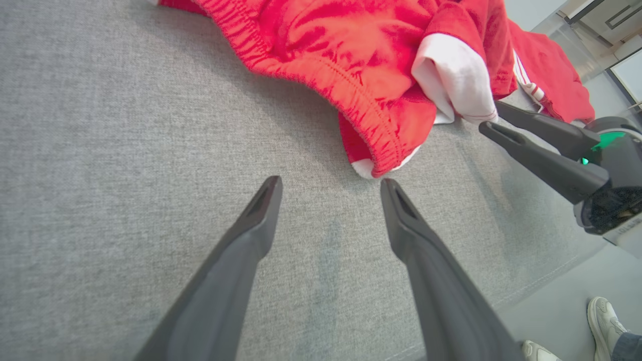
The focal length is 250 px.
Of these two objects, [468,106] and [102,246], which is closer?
[102,246]

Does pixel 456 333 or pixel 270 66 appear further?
pixel 270 66

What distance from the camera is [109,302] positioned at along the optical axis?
8.9cm

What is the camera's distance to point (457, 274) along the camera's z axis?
6.2 cm

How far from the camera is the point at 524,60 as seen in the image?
31.3 centimetres

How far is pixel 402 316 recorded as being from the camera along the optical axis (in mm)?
144

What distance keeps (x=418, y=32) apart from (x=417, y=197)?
4.12 inches

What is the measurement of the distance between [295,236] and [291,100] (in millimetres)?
79

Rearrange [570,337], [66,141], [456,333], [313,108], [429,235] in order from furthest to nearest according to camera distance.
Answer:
[570,337]
[313,108]
[66,141]
[429,235]
[456,333]

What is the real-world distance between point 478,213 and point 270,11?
19.8cm

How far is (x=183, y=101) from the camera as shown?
0.12 metres

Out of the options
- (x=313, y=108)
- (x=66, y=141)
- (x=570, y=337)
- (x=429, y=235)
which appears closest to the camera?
(x=429, y=235)

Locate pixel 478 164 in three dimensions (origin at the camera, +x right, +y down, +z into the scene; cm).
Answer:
(13.2, -0.7, 20.1)

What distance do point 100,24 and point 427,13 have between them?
185mm

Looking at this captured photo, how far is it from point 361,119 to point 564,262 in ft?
0.97

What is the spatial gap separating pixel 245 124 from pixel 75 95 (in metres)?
0.07

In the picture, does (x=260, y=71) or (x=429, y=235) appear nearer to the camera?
(x=429, y=235)

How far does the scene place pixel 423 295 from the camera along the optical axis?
64 mm

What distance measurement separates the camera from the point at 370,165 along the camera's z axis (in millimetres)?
143

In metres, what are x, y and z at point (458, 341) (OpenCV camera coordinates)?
(0.030, 0.036, 0.051)

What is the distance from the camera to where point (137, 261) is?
96mm

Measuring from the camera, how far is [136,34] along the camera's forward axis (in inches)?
4.77

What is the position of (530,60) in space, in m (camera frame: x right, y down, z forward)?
(0.285, -0.153, 0.316)
